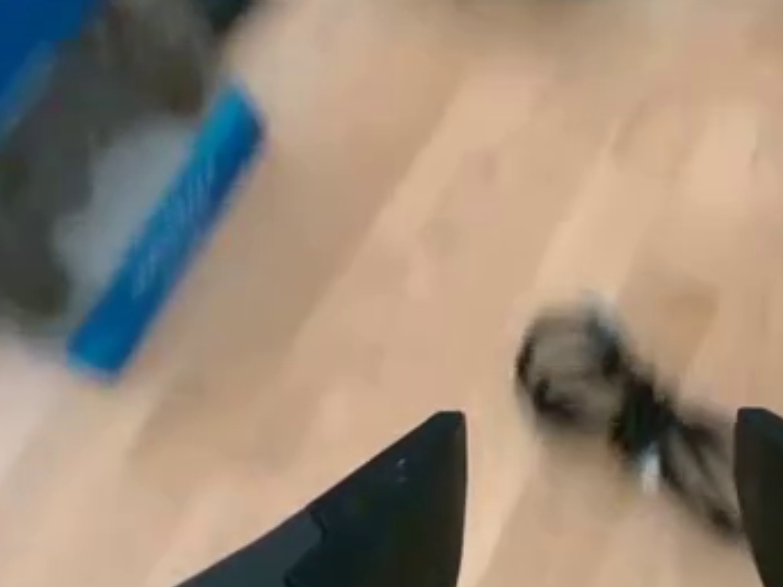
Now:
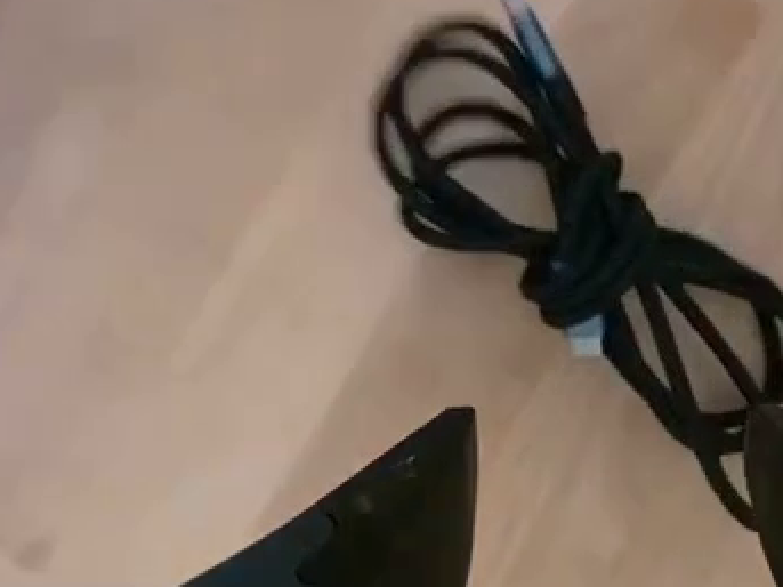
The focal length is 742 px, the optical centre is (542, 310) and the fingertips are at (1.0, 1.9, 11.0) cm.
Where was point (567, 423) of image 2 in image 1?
[643, 548]
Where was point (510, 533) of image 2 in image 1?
out of view
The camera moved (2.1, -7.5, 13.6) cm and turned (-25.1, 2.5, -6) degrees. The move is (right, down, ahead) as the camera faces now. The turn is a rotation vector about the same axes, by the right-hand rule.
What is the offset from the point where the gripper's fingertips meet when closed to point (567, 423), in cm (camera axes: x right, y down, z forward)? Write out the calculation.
Match in image 1: (643, 548)
Lens distortion: small
Corrected for the turn = (643, 548) rotated by (25.1, -2.5, 6) degrees = (599, 222)
Disparity in y = 222 - 423 = -201 px
Pixels from centre = 222 - 310 = -88 px
Depth = (focal length * move down - pixels from centre * move ahead) / disparity = (742 * (-7.5) - (-88) * 13.6) / (-201) = (-5565 - (-1196.8)) / (-201) = -4368.2 / (-201) = 21.7 cm
Right of the camera = (x - centre x) * depth / focal length = (567 - 542) * 21.7 / 742 = 0.7 cm
Down from the camera = (y - centre y) * depth / focal length = (423 - 310) * 21.7 / 742 = 3.3 cm
Offset = (right, down, depth) - fingertips = (0.7, 3.3, 21.7) - (1.0, 1.9, 11.0) = (-0.3, 1.4, 10.7) cm
Is that point where the fingertips would close? no
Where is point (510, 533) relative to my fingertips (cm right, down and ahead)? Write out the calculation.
Match in image 1: out of view, so can't triangulate
Estimated depth: about 21.3 cm
Right of the camera = (x - centre x) * depth / focal length = (510 - 542) * 21.3 / 742 = -0.9 cm
Down from the camera = (y - centre y) * depth / focal length = (533 - 310) * 21.3 / 742 = 6.4 cm
Offset = (right, down, depth) - fingertips = (-0.9, 6.4, 21.3) - (1.0, 1.9, 11.0) = (-1.9, 4.5, 10.3) cm
Is that point where the fingertips would close? no
